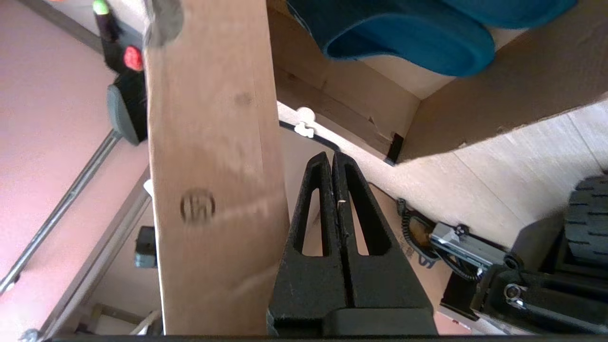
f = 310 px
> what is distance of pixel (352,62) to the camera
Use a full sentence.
The camera sees pixel (352,62) at a depth of 18.9in.
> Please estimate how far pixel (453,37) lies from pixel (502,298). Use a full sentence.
Going straight from pixel (453,37) to pixel (502,298) covers 14.1in.
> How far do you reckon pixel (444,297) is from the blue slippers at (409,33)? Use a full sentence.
Taking depth into account, pixel (444,297) and the blue slippers at (409,33) are 42.5in apart.
